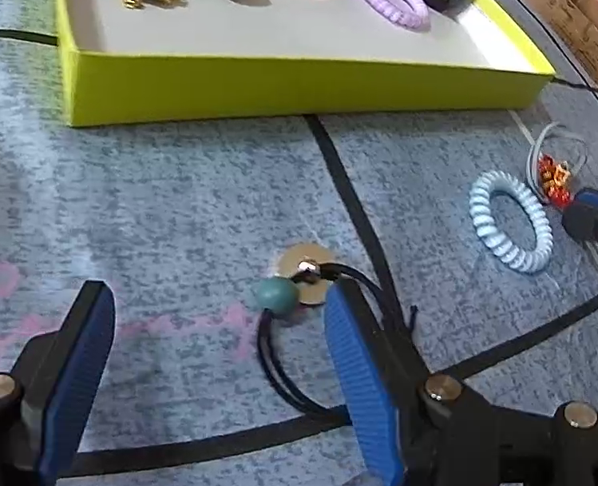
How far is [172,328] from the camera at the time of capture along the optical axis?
13.7 cm

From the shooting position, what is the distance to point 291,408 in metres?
0.14

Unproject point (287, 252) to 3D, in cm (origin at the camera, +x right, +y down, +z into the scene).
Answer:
(-0.4, 0.3, 16.3)

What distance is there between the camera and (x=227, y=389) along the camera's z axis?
5.25 inches

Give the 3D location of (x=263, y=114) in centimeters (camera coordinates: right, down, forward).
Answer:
(-1.4, -5.1, 19.1)

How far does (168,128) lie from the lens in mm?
172

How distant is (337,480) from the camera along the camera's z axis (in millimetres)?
129

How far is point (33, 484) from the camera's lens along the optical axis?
0.06 metres

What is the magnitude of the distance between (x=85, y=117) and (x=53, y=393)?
110 mm

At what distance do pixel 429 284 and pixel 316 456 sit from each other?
0.08 metres

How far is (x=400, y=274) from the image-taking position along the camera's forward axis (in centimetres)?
17.7

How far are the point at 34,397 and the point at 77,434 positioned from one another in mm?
14

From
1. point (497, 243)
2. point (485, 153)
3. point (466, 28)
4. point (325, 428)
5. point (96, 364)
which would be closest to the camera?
point (96, 364)

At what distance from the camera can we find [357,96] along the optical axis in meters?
0.20

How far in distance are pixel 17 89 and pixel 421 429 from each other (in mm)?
168

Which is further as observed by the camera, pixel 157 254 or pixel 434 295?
pixel 434 295

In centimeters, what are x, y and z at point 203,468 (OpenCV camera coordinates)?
(-2.3, 6.0, 11.8)

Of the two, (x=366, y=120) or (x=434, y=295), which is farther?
(x=366, y=120)

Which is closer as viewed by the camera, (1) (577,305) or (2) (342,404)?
(2) (342,404)

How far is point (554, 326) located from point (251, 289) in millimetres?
140

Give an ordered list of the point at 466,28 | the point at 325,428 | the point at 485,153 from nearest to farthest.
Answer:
1. the point at 325,428
2. the point at 485,153
3. the point at 466,28

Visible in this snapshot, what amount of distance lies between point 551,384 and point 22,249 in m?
0.20

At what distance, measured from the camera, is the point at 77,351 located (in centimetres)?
8.7
